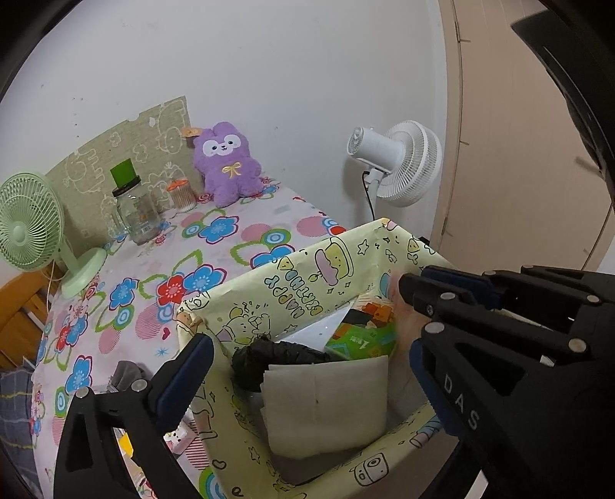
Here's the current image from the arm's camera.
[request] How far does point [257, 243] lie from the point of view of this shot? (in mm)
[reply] 365 mm
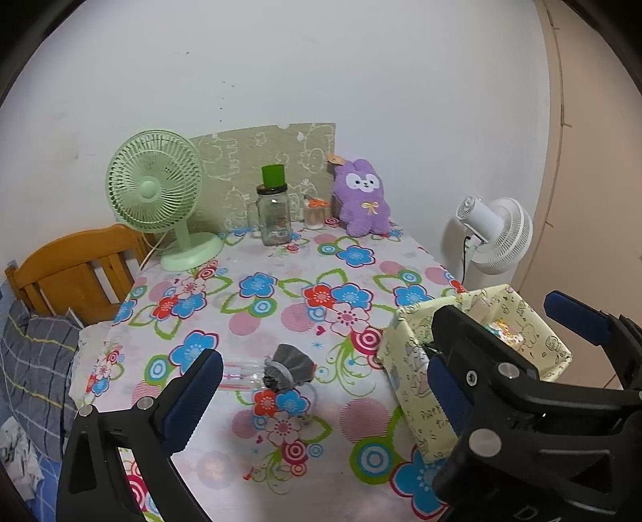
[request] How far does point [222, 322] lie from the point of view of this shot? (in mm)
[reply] 373 mm
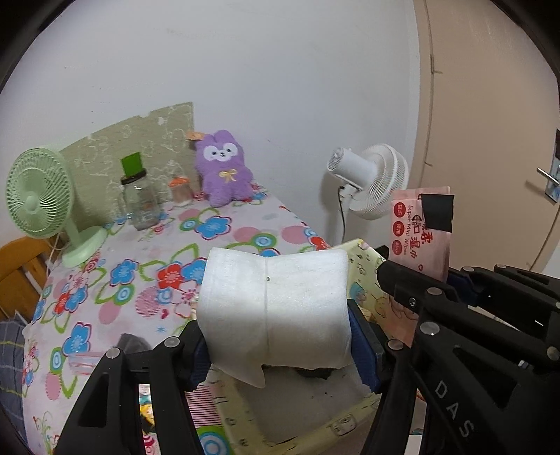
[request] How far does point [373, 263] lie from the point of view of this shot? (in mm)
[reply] 219 mm
